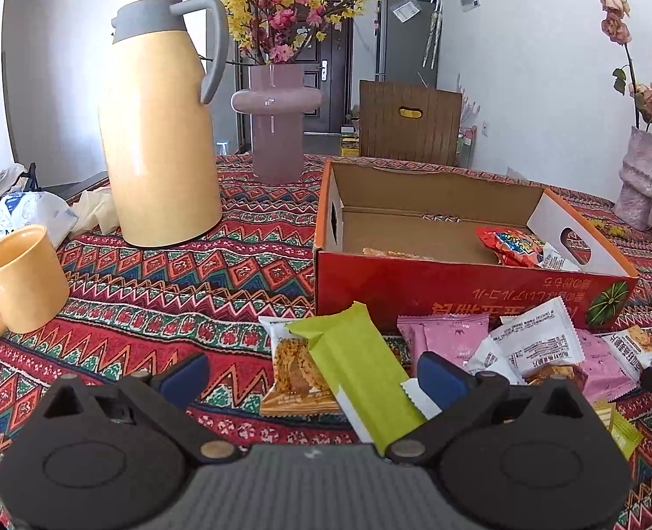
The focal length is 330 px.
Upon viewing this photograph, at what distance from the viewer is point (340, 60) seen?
3978 mm

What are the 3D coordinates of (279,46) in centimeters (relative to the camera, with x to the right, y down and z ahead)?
(-6.2, -30.8, 38.1)

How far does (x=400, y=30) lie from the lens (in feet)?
7.71

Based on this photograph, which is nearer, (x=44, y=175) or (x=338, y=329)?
(x=338, y=329)

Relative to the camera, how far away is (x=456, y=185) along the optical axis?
403 mm

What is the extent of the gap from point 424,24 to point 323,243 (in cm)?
312.8

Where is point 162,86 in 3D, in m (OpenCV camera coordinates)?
(-0.162, -0.182, 0.263)

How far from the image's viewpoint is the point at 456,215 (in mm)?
427

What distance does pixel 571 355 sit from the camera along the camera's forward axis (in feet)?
0.53

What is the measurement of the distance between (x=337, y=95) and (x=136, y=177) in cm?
458.0

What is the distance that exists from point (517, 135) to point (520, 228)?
127.8cm

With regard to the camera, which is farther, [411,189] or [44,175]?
[44,175]

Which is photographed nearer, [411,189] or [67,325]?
[67,325]

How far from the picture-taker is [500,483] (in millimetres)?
43

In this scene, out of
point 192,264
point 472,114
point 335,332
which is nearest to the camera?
point 335,332

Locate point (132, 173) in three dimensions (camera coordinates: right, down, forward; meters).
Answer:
(-0.207, -0.101, 0.297)

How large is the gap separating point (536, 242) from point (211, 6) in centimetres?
44.4

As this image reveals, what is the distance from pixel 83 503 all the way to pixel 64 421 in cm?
2.9

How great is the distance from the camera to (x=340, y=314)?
0.657 feet

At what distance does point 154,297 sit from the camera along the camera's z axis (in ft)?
0.89

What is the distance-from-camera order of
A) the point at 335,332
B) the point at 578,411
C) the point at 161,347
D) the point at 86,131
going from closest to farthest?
1. the point at 578,411
2. the point at 335,332
3. the point at 161,347
4. the point at 86,131

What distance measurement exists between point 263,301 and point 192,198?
0.526ft

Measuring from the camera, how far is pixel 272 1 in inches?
12.51
